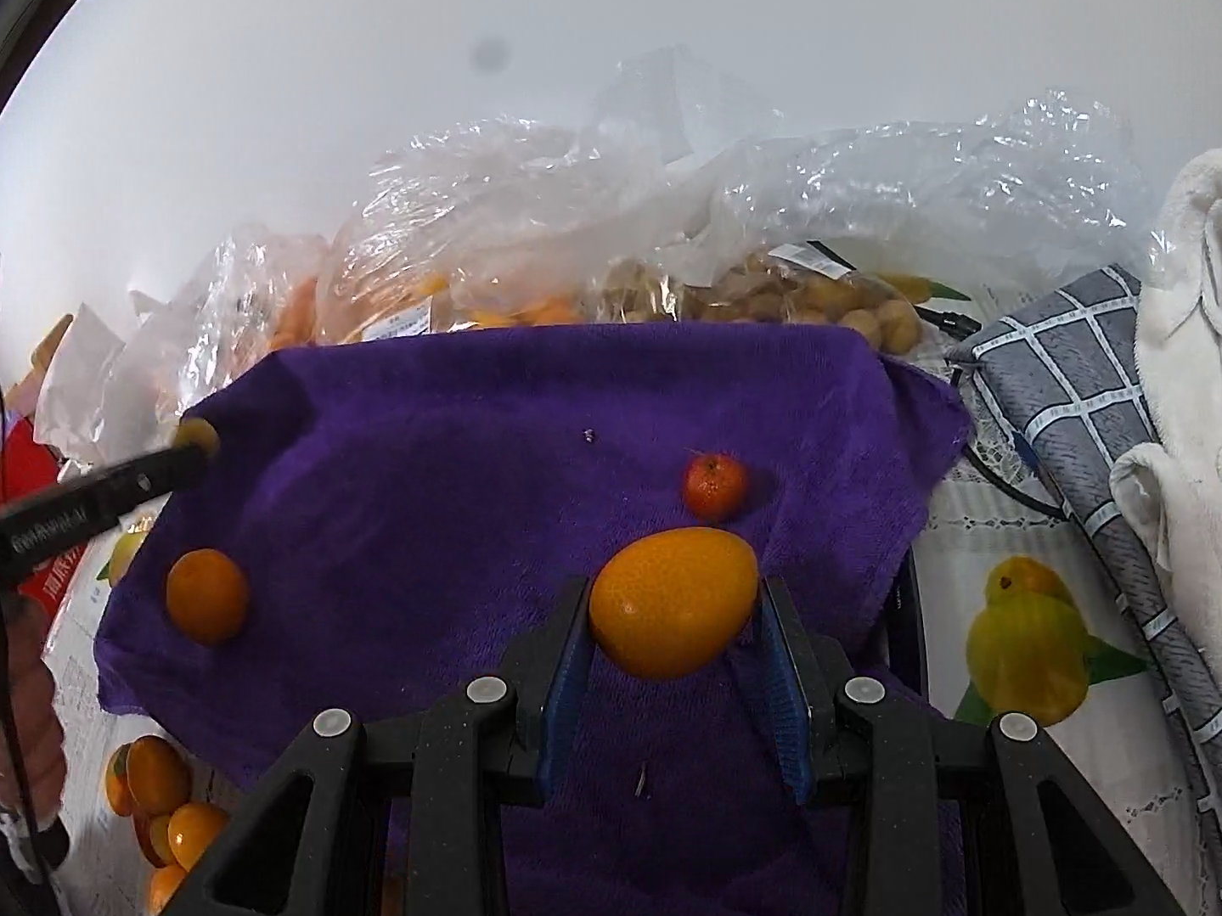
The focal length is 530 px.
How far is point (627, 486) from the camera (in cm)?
19.7
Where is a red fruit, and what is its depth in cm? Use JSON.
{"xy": [714, 480], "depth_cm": 17.2}
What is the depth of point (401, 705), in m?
0.141
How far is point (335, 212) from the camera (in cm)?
30.7
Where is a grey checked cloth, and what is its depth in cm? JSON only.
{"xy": [1054, 368], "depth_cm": 16.7}
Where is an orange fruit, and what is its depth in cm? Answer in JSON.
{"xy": [672, 598], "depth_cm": 10.2}
